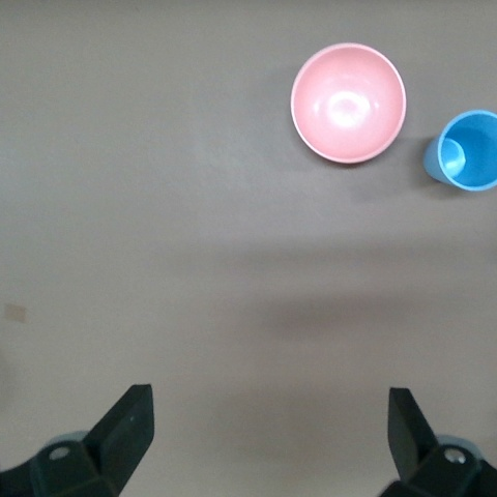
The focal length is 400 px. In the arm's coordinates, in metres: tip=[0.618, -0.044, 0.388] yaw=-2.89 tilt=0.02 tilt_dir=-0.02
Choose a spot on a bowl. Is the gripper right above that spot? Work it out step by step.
Bowl: at (347, 92)
Where the gripper would land: (296, 262)
Gap right in the image ≈ 0.066 m
Gap up in the image ≈ 0.218 m
Image right, in the arm's axes = (cos(yaw), sin(yaw)) = (cos(-2.89), sin(-2.89)) = (-0.969, -0.249)
Image up, in the arm's axes = (-sin(yaw), cos(yaw)) = (0.249, -0.969)
Move = gap right · image right + gap up · image up = 0.066 · (-0.969, -0.249) + 0.218 · (0.249, -0.969) = (-0.010, -0.228) m
New position = tip + move = (0.618, -0.044) + (-0.010, -0.228) = (0.608, -0.272) m
Length of the move = √((-0.010)² + (-0.228)²) = 0.228 m
Lined up (within 0.02 m)? 0.228 ≥ 0.02, so no
